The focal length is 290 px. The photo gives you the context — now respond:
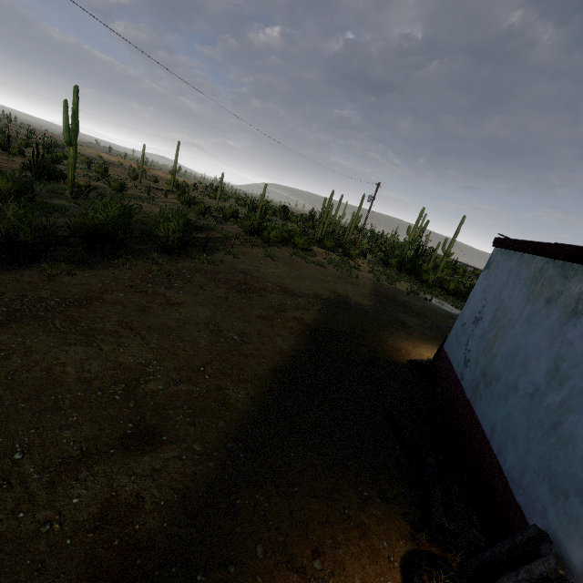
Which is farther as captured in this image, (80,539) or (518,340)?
(518,340)

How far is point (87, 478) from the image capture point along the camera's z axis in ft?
11.1

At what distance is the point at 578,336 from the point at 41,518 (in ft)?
22.0

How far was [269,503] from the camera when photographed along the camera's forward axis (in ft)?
12.2

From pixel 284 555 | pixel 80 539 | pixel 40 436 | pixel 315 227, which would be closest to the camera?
pixel 80 539

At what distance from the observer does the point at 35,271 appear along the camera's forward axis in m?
8.25

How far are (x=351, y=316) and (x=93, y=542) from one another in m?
9.79

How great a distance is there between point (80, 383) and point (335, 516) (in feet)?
14.2

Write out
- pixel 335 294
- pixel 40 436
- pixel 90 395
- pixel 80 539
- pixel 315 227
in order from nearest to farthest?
1. pixel 80 539
2. pixel 40 436
3. pixel 90 395
4. pixel 335 294
5. pixel 315 227

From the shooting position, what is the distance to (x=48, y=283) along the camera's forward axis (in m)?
7.70

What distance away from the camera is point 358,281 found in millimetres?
21594

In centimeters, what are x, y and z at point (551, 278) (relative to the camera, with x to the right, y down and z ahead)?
(449, -23, 503)

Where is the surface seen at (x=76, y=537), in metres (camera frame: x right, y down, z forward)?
(-2.12, 2.44, 2.89)

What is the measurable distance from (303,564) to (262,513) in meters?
0.67

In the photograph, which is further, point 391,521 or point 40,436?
point 391,521

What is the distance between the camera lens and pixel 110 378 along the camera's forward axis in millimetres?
4957

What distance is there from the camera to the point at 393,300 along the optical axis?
18.4 m

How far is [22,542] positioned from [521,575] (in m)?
4.98

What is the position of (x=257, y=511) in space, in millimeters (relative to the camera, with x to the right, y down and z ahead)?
(-422, 2715, 3598)

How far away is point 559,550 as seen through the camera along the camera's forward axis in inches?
123

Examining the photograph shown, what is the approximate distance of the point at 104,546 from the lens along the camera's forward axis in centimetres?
289

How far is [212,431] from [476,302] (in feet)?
23.4

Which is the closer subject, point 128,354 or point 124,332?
point 128,354
